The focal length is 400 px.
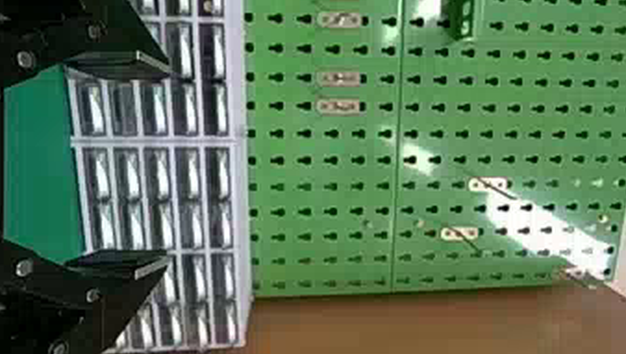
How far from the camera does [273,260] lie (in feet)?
2.88

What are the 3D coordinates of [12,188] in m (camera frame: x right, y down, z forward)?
(-0.357, 0.013, 0.496)

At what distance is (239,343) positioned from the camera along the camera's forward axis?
70.3 cm

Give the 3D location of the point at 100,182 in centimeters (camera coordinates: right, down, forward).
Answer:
(-32.6, 0.8, 63.7)

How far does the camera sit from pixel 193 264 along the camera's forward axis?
66.7 cm

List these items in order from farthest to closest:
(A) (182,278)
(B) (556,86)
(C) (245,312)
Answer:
(B) (556,86)
(C) (245,312)
(A) (182,278)

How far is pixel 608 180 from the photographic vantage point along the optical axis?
86.0cm

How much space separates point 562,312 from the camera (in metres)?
0.84

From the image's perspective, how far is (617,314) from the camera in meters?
0.83

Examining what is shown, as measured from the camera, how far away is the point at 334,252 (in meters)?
0.88

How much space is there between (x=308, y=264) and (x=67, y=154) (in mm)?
497

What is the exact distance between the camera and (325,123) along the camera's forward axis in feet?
2.65

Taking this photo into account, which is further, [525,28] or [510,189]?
[510,189]

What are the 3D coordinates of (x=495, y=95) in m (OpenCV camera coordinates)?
(0.381, -0.170, 0.804)

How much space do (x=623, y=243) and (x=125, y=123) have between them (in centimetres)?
124.0

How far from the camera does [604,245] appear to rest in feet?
2.95

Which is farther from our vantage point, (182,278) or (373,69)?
(373,69)

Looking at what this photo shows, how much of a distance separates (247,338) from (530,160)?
698 millimetres

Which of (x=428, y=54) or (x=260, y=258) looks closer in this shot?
(x=428, y=54)

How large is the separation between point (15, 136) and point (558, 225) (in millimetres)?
1011

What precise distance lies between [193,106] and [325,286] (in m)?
0.49

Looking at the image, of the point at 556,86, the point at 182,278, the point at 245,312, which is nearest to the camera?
the point at 182,278

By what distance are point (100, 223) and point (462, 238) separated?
2.321 ft
